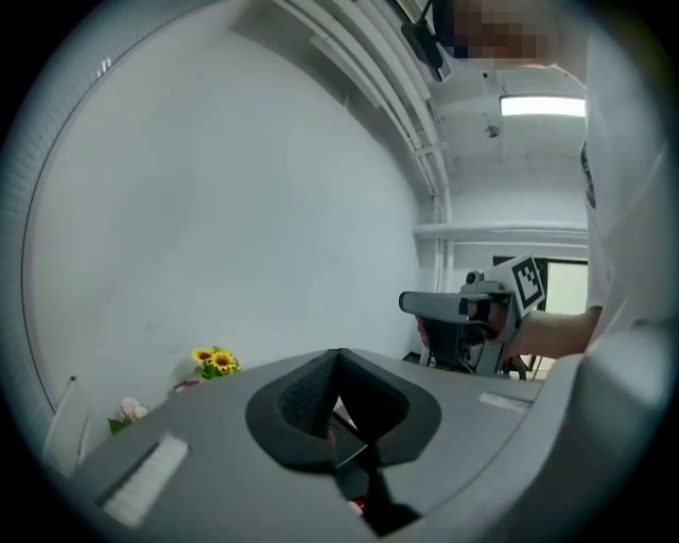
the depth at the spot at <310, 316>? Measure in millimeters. 897 millimeters
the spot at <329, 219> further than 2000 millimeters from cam Nope
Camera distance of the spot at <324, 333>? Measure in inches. 38.8 inches
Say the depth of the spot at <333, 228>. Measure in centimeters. 100.4 centimeters
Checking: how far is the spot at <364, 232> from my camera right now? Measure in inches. 50.0 inches
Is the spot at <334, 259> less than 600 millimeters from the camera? Nope
